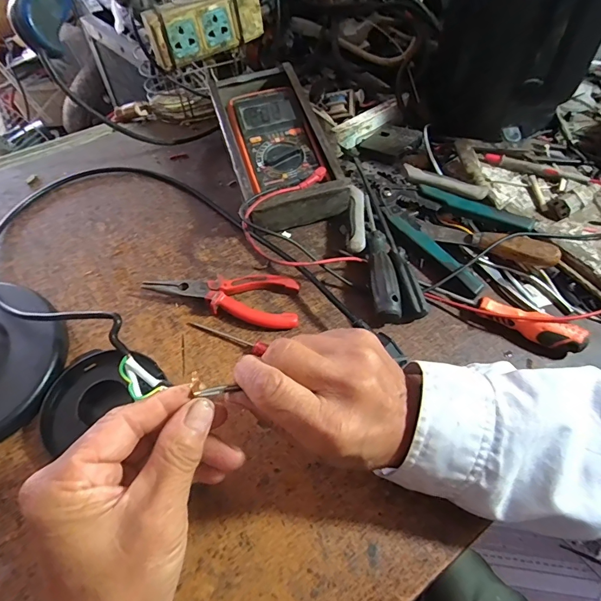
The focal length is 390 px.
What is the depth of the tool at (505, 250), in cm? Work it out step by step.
Edges: (421, 224), (560, 260)
True size across the line of sight ≈ 14.9 cm
Size in pixels = sqrt((560 - 421)^2 + (260 - 224)^2) = 144 px
Distance = focal length * true size / size in pixels = 390 * 14.9 / 144 = 40.4 cm
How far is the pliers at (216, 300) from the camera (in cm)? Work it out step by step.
Edges: (141, 287), (299, 291)
True size across the line of sight ≈ 15.2 cm
Size in pixels = sqrt((299 - 141)^2 + (291 - 287)^2) = 158 px
Distance = focal length * true size / size in pixels = 390 * 15.2 / 158 = 37.5 cm
